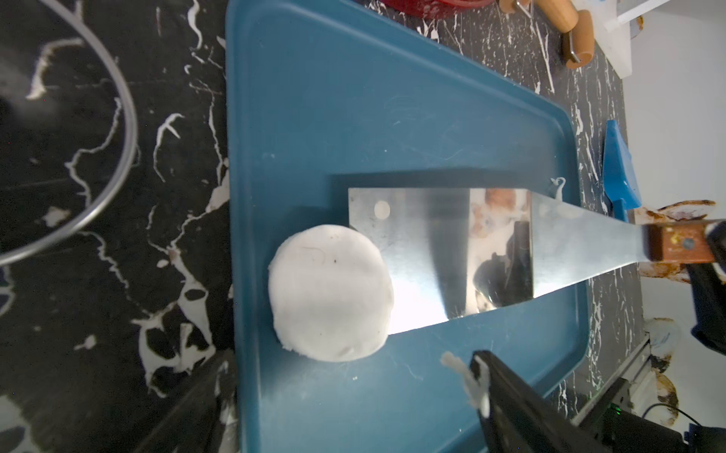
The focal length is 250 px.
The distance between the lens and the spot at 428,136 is 7.0 inches.
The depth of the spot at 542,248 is 6.5 inches.
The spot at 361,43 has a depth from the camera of 5.9 inches.
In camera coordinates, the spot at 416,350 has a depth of 6.3 inches.
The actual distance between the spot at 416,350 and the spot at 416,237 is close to 2.8 inches.
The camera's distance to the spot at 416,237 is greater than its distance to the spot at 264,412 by 1.2 inches.
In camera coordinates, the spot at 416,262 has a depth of 5.6 inches.
